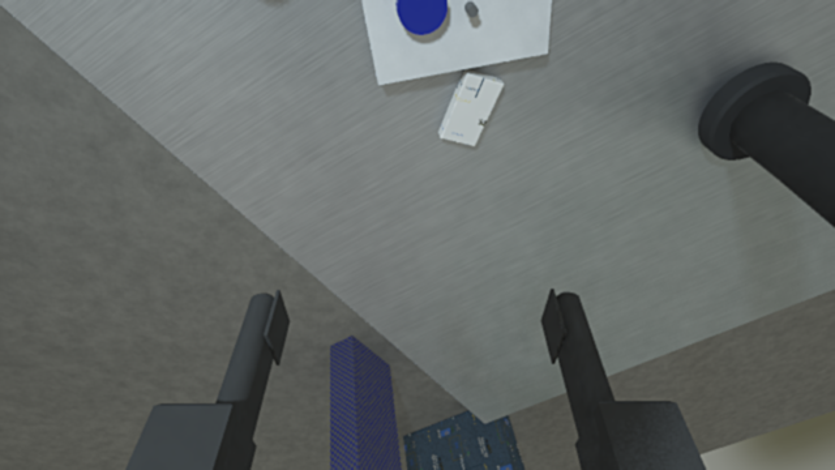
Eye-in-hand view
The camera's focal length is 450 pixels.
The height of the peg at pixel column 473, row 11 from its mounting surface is 1.1 cm.
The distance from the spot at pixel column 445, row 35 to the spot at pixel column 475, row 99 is 6.0 cm.
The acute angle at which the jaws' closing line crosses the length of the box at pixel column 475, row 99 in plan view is 71°.
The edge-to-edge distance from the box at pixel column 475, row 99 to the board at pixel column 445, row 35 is 0.6 cm.
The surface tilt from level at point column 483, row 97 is 0°.
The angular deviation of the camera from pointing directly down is 43°.
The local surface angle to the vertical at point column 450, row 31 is 90°.
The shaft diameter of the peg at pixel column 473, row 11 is 0.8 cm.
